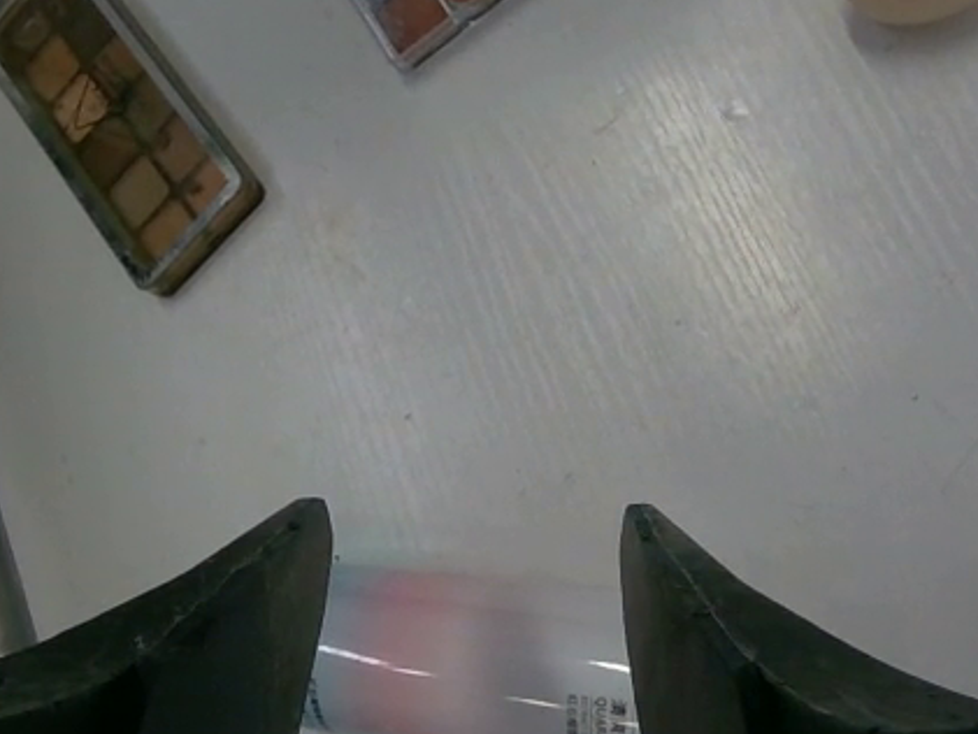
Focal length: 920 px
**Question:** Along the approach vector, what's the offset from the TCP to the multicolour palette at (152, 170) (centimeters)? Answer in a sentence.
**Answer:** Measured along the approach axis, the fingertips are short of the multicolour palette at (152, 170) by 17.0cm.

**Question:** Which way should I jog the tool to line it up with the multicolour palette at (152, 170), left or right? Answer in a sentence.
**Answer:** To line up with the multicolour palette at (152, 170), the gripper must shift left.

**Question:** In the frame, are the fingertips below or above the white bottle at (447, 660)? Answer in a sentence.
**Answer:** The fingertips appear above the white bottle at (447, 660) in the frame.

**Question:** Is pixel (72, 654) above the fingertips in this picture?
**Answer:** No.

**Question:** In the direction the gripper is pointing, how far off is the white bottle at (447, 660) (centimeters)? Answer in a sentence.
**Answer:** The fingertips would draw even with the white bottle at (447, 660) after a forward move of 1.2cm.

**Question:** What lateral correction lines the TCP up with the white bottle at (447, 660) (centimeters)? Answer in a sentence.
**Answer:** The left/right gap between the gripper fingers and the white bottle at (447, 660) measures 0.8cm to the left.

